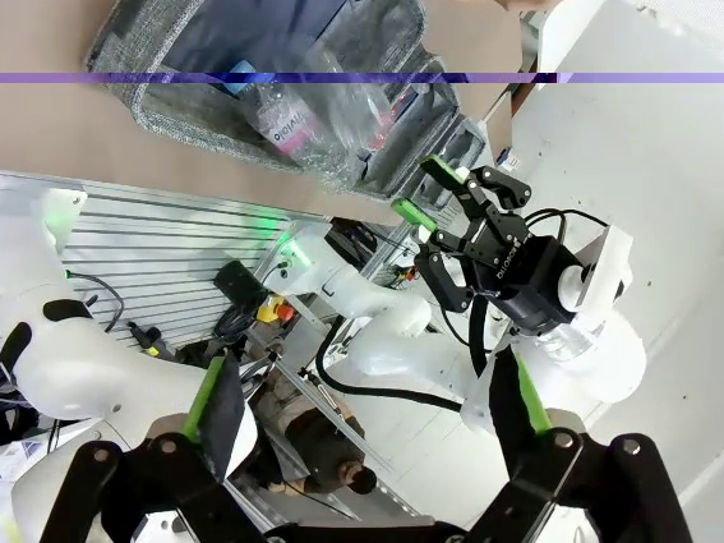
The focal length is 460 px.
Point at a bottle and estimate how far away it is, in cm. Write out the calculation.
Location: (277, 114)
Edges: (276, 147), (312, 111)
Size in the image = √((312 - 276)² + (147 - 111)²) = 51 px
Physical size ≈ 5.0 cm
Depth = focal length · physical size / size in the image = 460 · 5.0 / 51 = 45.1 cm
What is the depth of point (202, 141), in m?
0.346
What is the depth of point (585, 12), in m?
1.368
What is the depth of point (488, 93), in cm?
111.6
